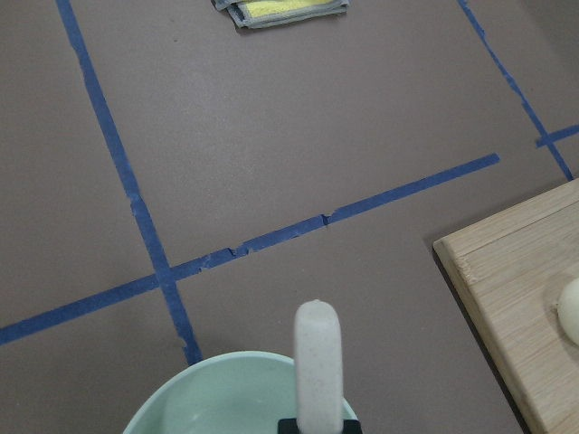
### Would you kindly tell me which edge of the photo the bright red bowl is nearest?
The bowl is pale green, at the bottom edge.

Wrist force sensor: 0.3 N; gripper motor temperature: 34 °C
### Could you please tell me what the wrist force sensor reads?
0.3 N

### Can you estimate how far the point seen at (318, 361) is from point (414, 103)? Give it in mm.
Approx. 324 mm

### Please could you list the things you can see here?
A pale green bowl, a rounded whitish upright object, a wooden board with a white rounded item on it, a folded yellow and grey cloth, and blue lines on the surface.

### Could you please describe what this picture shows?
A view down onto a grey-brown surface marked with blue lines, with a pale green bowl at the bottom, a light wooden board on the right and a folded cloth at the top.

